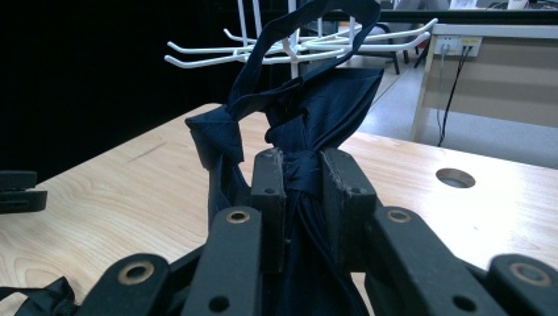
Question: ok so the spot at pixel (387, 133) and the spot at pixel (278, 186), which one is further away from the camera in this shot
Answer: spot at pixel (387, 133)

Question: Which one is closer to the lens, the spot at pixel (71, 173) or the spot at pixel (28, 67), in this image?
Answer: spot at pixel (71, 173)

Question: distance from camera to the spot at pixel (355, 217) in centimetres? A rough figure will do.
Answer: 8

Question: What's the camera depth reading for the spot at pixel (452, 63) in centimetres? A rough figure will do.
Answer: 129

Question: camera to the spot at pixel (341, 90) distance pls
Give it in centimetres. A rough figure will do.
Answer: 12

